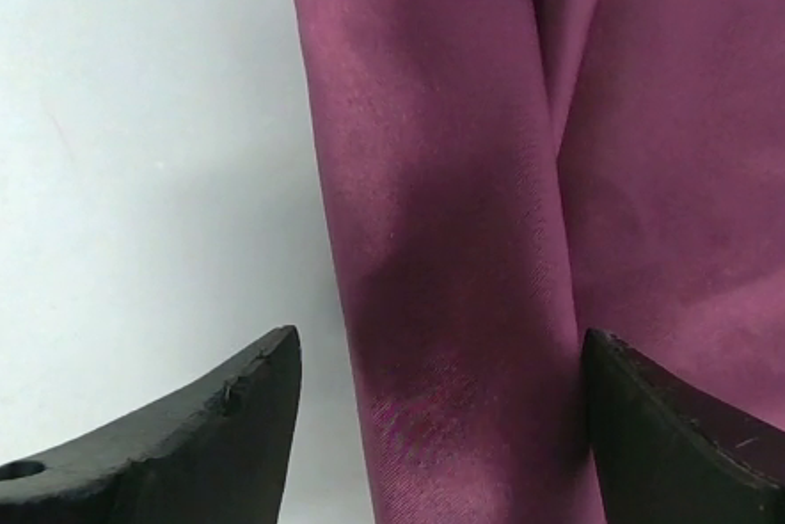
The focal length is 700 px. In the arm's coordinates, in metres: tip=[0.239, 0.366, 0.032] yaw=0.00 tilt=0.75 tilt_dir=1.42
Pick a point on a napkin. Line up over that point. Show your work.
Napkin: at (757, 190)
Spot straight below the gripper: (434, 335)
Error right in the picture ≈ 0.084 m
Error up in the picture ≈ 0.029 m
Picture right, in the arm's axes = (cos(yaw), sin(yaw)) = (cos(0.00), sin(0.00)) = (1.000, 0.000)
Picture up, in the arm's axes = (-sin(yaw), cos(yaw)) = (0.000, 1.000)
Move = error right · picture right + error up · picture up = 0.084 · (1.000, 0.000) + 0.029 · (0.000, 1.000) = (0.084, 0.029) m
New position = tip + move = (0.239, 0.366) + (0.084, 0.029) = (0.323, 0.395) m
Distance to move = √(0.084² + 0.029²) = 0.089 m
Lined up before moving (within 0.02 m)? 0.089 ≥ 0.02, so no
